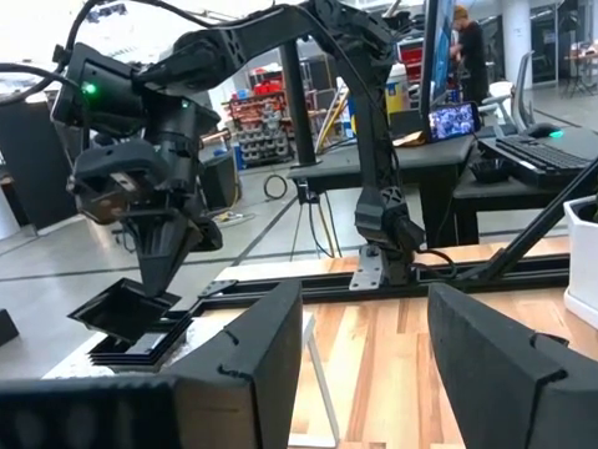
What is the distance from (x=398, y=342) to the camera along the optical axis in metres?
0.542

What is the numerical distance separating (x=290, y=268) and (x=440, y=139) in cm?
55.1

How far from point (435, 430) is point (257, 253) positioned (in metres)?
2.833

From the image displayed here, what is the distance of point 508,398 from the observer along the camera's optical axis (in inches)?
2.51

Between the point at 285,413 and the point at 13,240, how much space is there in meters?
6.213

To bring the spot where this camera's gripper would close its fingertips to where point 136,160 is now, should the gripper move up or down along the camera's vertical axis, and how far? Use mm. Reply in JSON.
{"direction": "up", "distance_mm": 70}

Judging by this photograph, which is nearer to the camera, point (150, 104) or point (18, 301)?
point (150, 104)

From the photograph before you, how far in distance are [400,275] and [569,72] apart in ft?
16.548

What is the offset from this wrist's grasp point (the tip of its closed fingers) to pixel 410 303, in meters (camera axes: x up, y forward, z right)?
(-0.105, 0.516, 0.157)

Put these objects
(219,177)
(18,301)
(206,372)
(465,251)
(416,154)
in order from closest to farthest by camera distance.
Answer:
(206,372)
(465,251)
(416,154)
(18,301)
(219,177)

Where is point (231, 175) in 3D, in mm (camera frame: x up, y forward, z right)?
(569, 4765, -776)

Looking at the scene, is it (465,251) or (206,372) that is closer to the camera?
(206,372)

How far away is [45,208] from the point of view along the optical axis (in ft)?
16.190

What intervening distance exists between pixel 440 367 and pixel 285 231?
3.417 meters

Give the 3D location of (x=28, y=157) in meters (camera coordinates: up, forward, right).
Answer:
(0.746, 4.759, -3.027)

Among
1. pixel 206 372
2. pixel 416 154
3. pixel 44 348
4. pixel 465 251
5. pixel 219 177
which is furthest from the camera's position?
pixel 219 177

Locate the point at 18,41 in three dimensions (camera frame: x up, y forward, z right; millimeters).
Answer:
(2045, 4775, -3135)

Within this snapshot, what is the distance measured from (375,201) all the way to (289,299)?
21.16 inches

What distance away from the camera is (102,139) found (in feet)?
1.326

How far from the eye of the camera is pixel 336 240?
1.331 meters

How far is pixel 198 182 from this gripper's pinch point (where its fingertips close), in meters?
0.350

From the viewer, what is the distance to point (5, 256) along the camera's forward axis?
4798 mm

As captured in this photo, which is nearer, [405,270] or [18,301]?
[405,270]

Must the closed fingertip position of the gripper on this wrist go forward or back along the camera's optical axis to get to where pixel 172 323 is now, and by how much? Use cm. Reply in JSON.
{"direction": "forward", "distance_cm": 25.8}

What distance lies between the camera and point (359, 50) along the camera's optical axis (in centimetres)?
53.5

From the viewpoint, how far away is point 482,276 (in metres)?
0.598

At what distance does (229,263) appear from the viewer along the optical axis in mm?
3130
